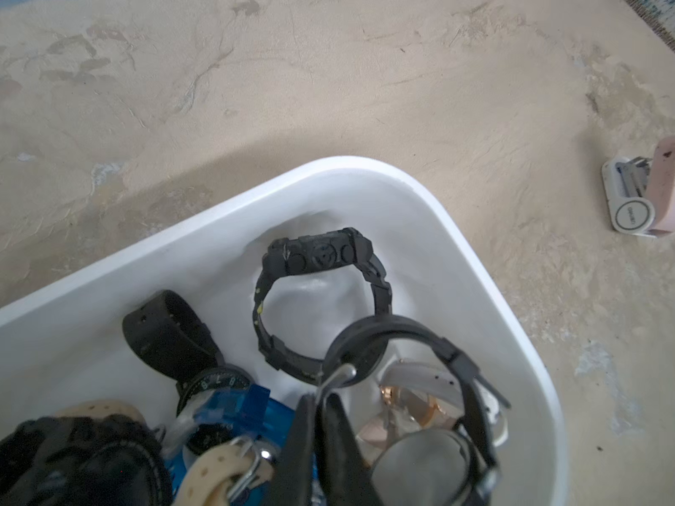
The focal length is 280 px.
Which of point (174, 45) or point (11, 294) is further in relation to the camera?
point (174, 45)

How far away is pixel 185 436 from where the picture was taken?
0.374 feet

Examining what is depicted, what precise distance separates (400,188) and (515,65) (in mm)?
213

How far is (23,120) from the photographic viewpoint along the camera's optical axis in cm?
16.3

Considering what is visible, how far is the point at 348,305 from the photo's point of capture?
17.5 centimetres

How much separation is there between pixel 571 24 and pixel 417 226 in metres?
0.298

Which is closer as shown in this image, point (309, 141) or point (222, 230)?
point (222, 230)

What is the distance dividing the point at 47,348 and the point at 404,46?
11.62 inches

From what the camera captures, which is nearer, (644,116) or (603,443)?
(603,443)

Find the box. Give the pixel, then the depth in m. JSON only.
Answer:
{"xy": [368, 164], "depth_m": 0.129}

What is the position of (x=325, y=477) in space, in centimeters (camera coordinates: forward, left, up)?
(6.7, 0.3, -4.9)

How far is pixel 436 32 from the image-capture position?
9.68 inches

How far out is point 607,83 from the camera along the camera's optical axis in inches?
10.63

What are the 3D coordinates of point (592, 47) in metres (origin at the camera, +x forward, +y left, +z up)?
(0.278, -0.241, 0.183)

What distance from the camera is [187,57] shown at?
0.639 ft

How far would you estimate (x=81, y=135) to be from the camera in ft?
0.552

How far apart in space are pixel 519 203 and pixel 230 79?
231mm

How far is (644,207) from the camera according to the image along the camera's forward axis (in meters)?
0.213
